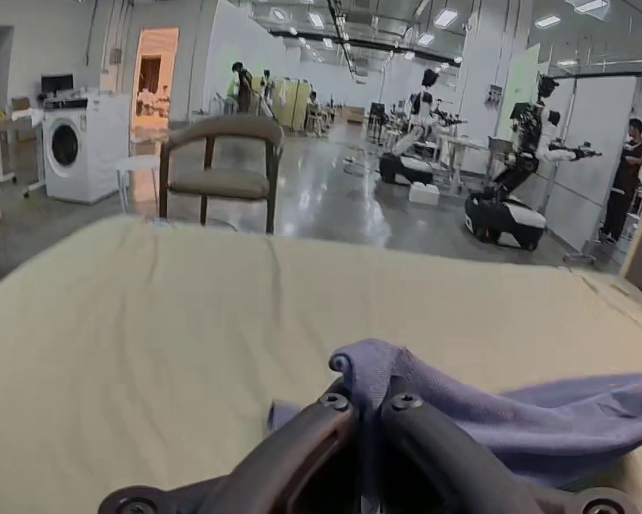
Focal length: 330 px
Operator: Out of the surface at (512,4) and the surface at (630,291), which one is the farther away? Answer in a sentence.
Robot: When the surface at (512,4) and the surface at (630,291) are compared by camera distance, the farther is the surface at (512,4).
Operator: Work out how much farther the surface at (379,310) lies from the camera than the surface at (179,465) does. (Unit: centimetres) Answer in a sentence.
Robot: The depth gap between the surface at (179,465) and the farther surface at (379,310) is 36 cm.
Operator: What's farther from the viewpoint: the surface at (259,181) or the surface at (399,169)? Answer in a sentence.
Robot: Of the surface at (259,181) and the surface at (399,169), the more remote from the camera is the surface at (399,169).
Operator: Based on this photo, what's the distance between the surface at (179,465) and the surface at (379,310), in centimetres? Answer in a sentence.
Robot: The Euclidean distance from the surface at (179,465) to the surface at (379,310) measures 49 cm.
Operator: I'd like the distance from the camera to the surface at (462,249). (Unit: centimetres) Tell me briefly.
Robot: The surface at (462,249) is at a depth of 238 cm.
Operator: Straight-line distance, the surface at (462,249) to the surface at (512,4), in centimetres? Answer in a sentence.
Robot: Between the surface at (462,249) and the surface at (512,4), the distance is 552 cm.
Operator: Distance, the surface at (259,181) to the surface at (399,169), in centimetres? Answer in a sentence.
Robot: Between the surface at (259,181) and the surface at (399,169), the distance is 270 cm.
